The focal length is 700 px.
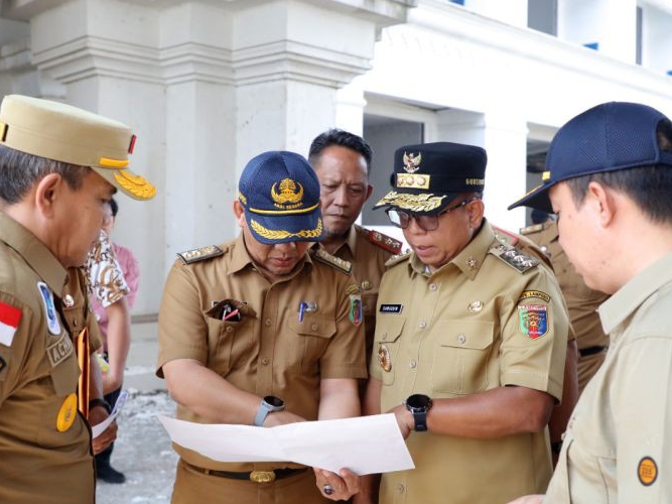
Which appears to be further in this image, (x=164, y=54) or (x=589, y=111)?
(x=164, y=54)

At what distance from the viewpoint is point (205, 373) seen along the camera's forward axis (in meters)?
1.86

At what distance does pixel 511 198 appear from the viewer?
8833 millimetres

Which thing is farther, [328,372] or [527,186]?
[527,186]

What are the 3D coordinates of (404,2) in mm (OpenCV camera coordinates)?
(538, -1952, 5401)

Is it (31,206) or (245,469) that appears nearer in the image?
(31,206)

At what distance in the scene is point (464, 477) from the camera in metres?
1.78

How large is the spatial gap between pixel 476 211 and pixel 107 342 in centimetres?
216

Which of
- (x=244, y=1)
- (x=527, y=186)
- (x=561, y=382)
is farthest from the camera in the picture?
(x=527, y=186)

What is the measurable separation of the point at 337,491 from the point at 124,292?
1996mm

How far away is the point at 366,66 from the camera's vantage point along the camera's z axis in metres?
5.38

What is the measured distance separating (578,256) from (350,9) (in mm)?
4335

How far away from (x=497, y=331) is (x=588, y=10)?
9.96 meters

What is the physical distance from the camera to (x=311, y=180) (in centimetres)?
193

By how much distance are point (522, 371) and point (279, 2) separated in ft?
12.8

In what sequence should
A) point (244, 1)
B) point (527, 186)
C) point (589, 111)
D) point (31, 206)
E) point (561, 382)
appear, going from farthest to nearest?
1. point (527, 186)
2. point (244, 1)
3. point (561, 382)
4. point (31, 206)
5. point (589, 111)

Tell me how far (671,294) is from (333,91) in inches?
178

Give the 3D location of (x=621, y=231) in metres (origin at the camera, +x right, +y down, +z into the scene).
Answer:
(0.45, -0.03, 1.09)

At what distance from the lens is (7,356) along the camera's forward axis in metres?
1.22

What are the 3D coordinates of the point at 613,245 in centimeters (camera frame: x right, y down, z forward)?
(44, -1, 110)

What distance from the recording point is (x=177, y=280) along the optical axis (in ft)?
6.58

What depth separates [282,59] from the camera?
4.96 m

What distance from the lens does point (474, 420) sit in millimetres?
1674
